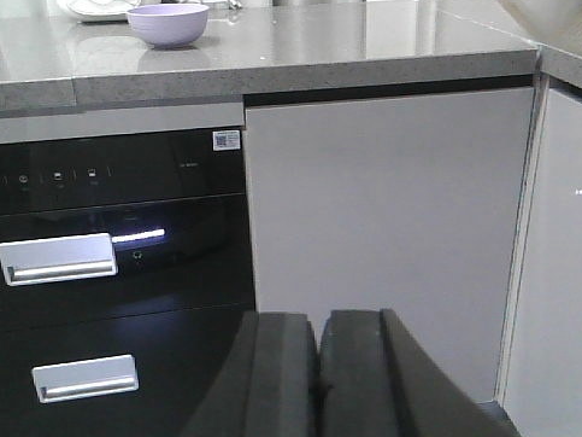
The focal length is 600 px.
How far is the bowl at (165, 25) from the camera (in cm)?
93.6
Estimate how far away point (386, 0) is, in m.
1.484
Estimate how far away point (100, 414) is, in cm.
107.9
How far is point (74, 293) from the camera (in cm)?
97.3
